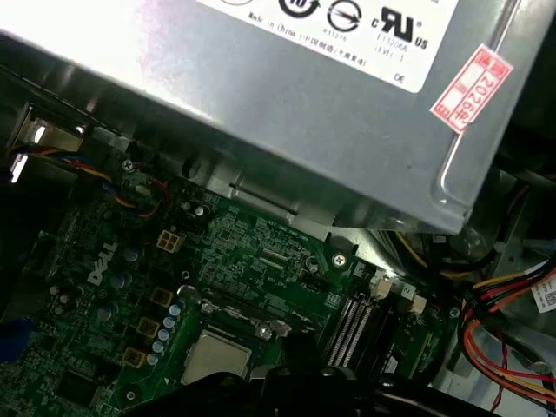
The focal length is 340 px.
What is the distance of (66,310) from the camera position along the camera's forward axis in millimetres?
189

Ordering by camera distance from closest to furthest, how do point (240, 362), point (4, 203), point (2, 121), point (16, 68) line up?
1. point (16, 68)
2. point (4, 203)
3. point (2, 121)
4. point (240, 362)

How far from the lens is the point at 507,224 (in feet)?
0.630

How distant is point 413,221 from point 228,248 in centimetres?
14.8

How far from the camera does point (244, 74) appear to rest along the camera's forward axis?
0.058 m

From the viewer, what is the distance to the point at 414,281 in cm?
19.7

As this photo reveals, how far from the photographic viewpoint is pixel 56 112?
17.3 centimetres

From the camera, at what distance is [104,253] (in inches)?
7.76

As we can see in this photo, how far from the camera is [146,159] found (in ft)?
0.670

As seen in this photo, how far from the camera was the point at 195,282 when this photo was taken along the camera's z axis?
198 millimetres

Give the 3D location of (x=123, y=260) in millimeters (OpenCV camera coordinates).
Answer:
(-89, 27, 197)

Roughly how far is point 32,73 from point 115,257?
0.396 ft

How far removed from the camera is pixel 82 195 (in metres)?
0.196

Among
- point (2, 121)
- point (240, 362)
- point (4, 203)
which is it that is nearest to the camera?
point (4, 203)

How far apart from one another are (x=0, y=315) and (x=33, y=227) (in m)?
0.046

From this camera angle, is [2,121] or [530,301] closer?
[2,121]

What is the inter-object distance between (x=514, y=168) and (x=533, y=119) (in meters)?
0.071

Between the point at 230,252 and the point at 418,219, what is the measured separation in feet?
0.495

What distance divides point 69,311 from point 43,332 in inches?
0.83

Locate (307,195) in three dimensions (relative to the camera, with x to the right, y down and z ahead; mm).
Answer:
(9, -5, 101)

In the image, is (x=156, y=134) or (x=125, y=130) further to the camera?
(x=125, y=130)

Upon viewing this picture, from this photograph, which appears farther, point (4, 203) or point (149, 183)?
point (149, 183)

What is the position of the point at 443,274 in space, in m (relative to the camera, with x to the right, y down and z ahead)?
(0.091, 0.034, 0.188)
